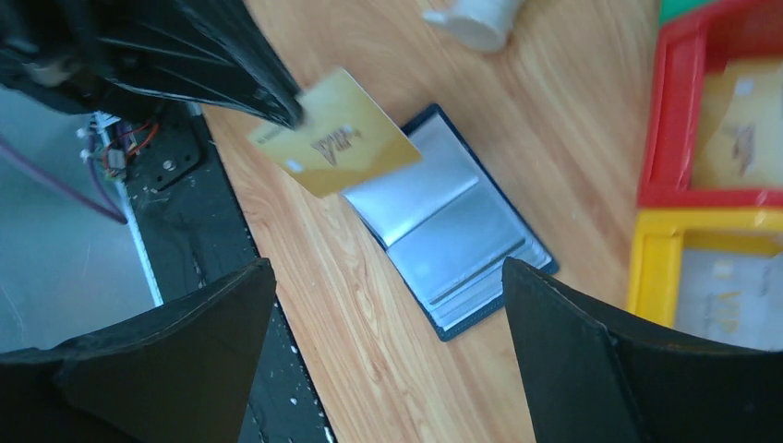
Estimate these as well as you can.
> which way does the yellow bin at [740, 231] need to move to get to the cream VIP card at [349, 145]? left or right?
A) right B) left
B)
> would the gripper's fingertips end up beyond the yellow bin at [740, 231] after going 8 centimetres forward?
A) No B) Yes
B)
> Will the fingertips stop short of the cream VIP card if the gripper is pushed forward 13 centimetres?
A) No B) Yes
A)
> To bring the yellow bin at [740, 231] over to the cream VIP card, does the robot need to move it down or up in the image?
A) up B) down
A)
